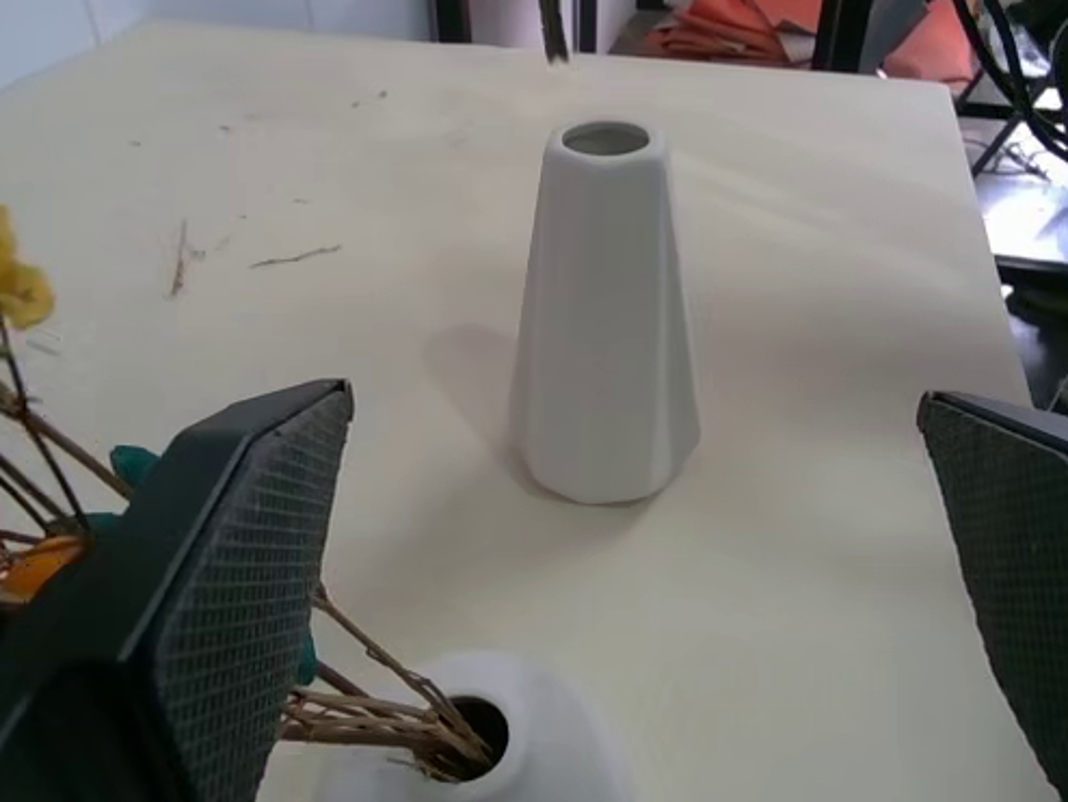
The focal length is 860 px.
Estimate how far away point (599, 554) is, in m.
0.314
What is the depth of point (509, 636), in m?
0.286
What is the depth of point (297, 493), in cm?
8.6
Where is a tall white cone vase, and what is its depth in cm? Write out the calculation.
Pixel: (606, 420)
Opposite edges: (573, 126), (613, 502)
Span in the image = sqrt((613 - 573)^2 + (502 - 126)^2) = 378 px
True span ≈ 13.8 cm
Distance = focal length * true span / span in the image = 860 * 13.8 / 378 = 31.4 cm
